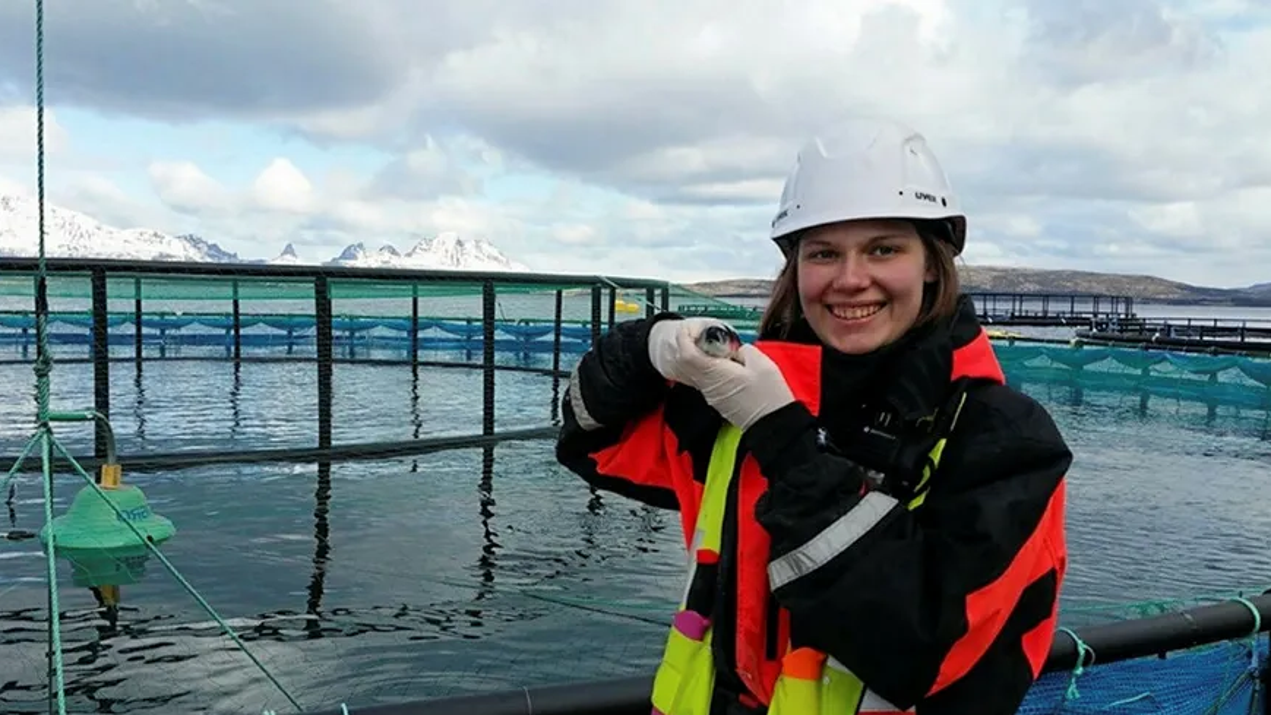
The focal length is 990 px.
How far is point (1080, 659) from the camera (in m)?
2.48
